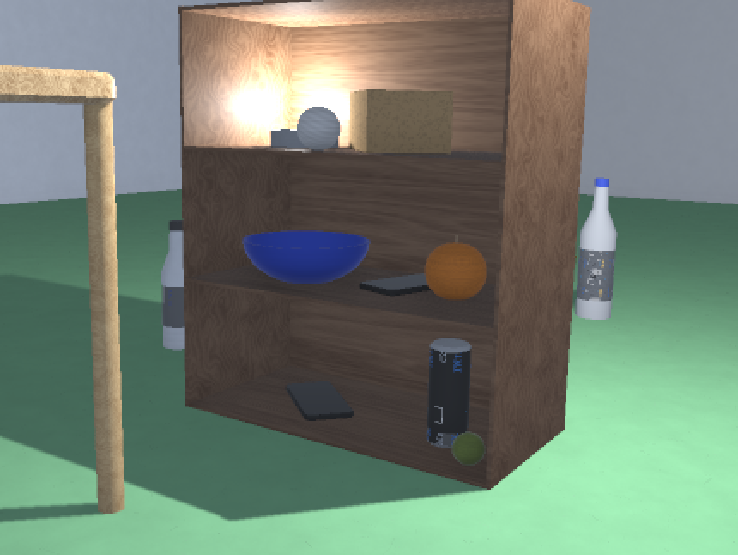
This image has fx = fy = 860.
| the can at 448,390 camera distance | 42.7 inches |
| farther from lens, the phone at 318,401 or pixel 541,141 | the phone at 318,401 |
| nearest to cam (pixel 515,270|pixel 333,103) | pixel 515,270 |
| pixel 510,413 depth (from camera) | 40.3 inches |
